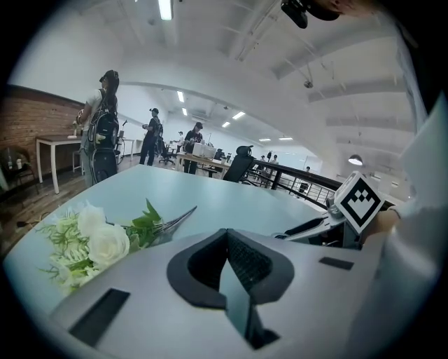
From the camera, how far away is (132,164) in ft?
8.859

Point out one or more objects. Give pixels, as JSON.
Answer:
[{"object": "flower sprig", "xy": [97, 242]}]

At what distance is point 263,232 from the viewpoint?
0.881 ft

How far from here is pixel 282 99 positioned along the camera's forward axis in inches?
94.22

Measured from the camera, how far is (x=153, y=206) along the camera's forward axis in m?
0.241

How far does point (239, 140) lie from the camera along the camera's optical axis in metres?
5.378

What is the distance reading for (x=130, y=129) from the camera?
284.6 centimetres

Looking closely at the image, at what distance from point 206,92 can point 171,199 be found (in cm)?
253.4

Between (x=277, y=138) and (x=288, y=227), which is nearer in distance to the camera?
(x=288, y=227)

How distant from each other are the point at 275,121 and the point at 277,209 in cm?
290.1

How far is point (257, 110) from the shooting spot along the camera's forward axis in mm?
2320

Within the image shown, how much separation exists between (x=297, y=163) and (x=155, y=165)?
6133mm

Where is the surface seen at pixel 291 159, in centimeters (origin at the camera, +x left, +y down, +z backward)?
(-336.5, -90.4, -476.2)

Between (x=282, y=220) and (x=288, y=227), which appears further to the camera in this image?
(x=282, y=220)

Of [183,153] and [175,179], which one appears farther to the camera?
[183,153]

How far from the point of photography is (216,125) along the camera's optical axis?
5.134 meters

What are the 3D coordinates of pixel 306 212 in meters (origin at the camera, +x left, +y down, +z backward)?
(-0.504, 0.208, -0.535)

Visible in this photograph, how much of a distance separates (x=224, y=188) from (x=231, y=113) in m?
5.385
